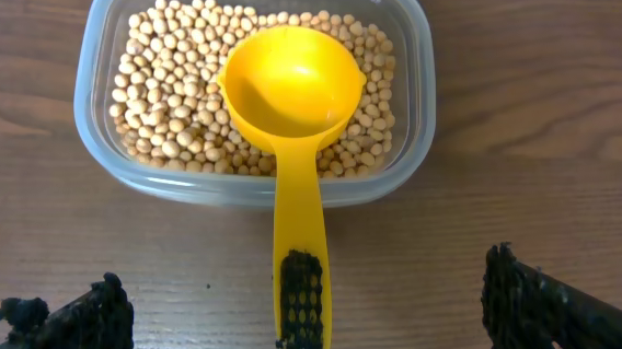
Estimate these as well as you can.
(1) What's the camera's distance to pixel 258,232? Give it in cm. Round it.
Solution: It's 22 cm away.
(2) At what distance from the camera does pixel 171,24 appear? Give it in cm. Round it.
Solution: It's 18 cm away.
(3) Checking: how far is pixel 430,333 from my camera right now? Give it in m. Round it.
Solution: 0.22 m.
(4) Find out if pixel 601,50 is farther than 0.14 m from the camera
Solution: Yes.
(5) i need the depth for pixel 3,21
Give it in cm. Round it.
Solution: Its depth is about 22 cm.
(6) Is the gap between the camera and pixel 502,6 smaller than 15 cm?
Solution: No.
